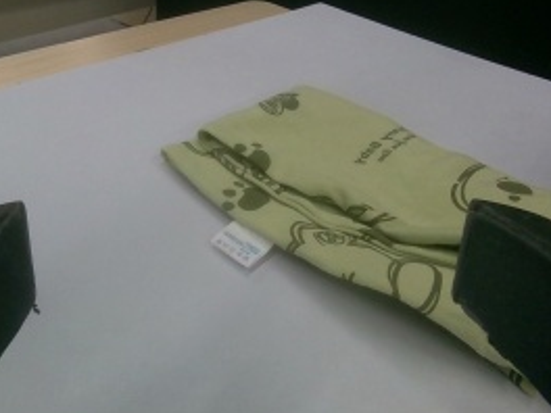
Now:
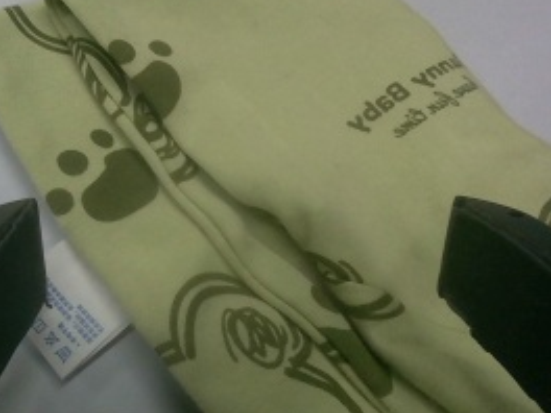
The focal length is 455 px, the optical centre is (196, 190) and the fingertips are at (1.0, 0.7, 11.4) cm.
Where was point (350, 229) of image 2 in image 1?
[364, 195]
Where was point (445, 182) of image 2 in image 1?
[407, 174]
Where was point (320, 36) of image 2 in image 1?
[331, 130]
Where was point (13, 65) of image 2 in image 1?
[192, 162]
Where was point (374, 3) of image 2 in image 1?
[354, 112]
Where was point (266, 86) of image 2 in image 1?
[310, 153]
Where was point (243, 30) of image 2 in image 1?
[293, 133]
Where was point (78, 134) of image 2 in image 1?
[228, 183]
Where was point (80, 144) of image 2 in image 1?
[230, 186]
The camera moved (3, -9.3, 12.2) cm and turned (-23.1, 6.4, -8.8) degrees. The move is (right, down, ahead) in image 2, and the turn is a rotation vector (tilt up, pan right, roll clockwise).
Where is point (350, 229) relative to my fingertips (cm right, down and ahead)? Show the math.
In image 1: (364, 195)
Lens distortion: small
With the camera's turn undone = (364, 195) rotated by (23.1, -6.4, 8.8) degrees = (329, 30)
Parallax in y = 30 − 229 = -199 px
Pixels from centre = 30 − 190 = -160 px
Depth = (focal length × move down − pixels from centre × move ahead) / parallax = (455 × (-9.3) − (-160) × 12.2) / (-199) = (-4231.5 − (-1952)) / (-199) = -2279.5 / (-199) = 11.5 cm
Right of the camera = (x − centre x) × depth / focal length = (350 − 196) × 11.5 / 455 = 3.9 cm
Down from the camera = (y − centre y) × depth / focal length = (229 − 190) × 11.5 / 455 = 1.0 cm
Offset = (right, down, depth) − fingertips = (3.9, 1.0, 11.5) − (1.0, 0.7, 11.4) = (2.9, 0.3, 0.1) cm
Between the fingers? maybe
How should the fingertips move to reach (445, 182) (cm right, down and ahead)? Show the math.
In image 1: (407, 174)
Lens distortion: small
With the camera's turn undone = (407, 174) rotated by (23.1, -6.4, 8.8) degrees = (377, 15)
Parallax in y = 15 − 182 = -167 px
Pixels from centre = 15 − 190 = -175 px
Depth = (focal length × move down − pixels from centre × move ahead) / parallax = (455 × (-9.3) − (-175) × 12.2) / (-167) = (-4231.5 − (-2135)) / (-167) = -2096.5 / (-167) = 12.6 cm
Right of the camera = (x − centre x) × depth / focal length = (445 − 196) × 12.6 / 455 = 6.9 cm
Down from the camera = (y − centre y) × depth / focal length = (182 − 190) × 12.6 / 455 = -0.2 cm
Offset = (right, down, depth) − fingertips = (6.9, -0.2, 12.6) − (1.0, 0.7, 11.4) = (5.9, -0.9, 1.2) cm
Between the fingers? no
